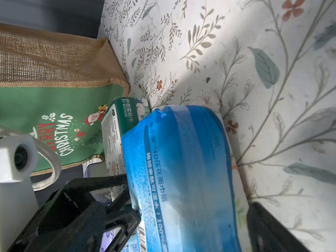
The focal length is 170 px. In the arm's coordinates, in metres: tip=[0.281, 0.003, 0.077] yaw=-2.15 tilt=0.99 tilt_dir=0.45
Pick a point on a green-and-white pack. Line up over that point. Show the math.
Green-and-white pack: pixel (120, 123)
Where the gripper would land: (207, 199)
Error right in the image ≈ -0.144 m
Error up in the image ≈ 0.038 m
Image right, in the arm's axes = (cos(yaw), sin(yaw)) = (cos(-2.15), sin(-2.15)) = (-0.547, -0.837)
Image up, in the arm's axes = (-sin(yaw), cos(yaw)) = (0.837, -0.547)
Move = error right · image right + error up · image up = -0.144 · (-0.547, -0.837) + 0.038 · (0.837, -0.547) = (0.111, 0.100) m
Goal = tip + move = (0.281, 0.003) + (0.111, 0.100) = (0.392, 0.103) m
Distance to move = √(0.111² + 0.100²) = 0.149 m
Lined up already (within 0.02 m)? 0.149 ≥ 0.02, so no
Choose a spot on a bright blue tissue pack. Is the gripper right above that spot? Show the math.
Bright blue tissue pack: pixel (179, 163)
Where the gripper would land: (207, 199)
Error right in the image ≈ -0.011 m
Error up in the image ≈ 0.022 m
Image right, in the arm's axes = (cos(yaw), sin(yaw)) = (cos(-2.15), sin(-2.15)) = (-0.547, -0.837)
Image up, in the arm's axes = (-sin(yaw), cos(yaw)) = (0.837, -0.547)
Move = error right · image right + error up · image up = -0.011 · (-0.547, -0.837) + 0.022 · (0.837, -0.547) = (0.024, -0.003) m
Goal = tip + move = (0.281, 0.003) + (0.024, -0.003) = (0.305, 0.000) m
Distance to move = √(0.024² + (-0.003)²) = 0.024 m
Lined up (within 0.02 m)? 0.024 ≥ 0.02, so no
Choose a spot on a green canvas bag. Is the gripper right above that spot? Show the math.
Green canvas bag: pixel (7, 97)
Where the gripper would land: (207, 199)
Error right in the image ≈ -0.265 m
Error up in the image ≈ 0.069 m
Image right, in the arm's axes = (cos(yaw), sin(yaw)) = (cos(-2.15), sin(-2.15)) = (-0.547, -0.837)
Image up, in the arm's axes = (-sin(yaw), cos(yaw)) = (0.837, -0.547)
Move = error right · image right + error up · image up = -0.265 · (-0.547, -0.837) + 0.069 · (0.837, -0.547) = (0.203, 0.184) m
Goal = tip + move = (0.281, 0.003) + (0.203, 0.184) = (0.484, 0.187) m
Distance to move = √(0.203² + 0.184²) = 0.274 m
Lined up (within 0.02 m)? 0.274 ≥ 0.02, so no
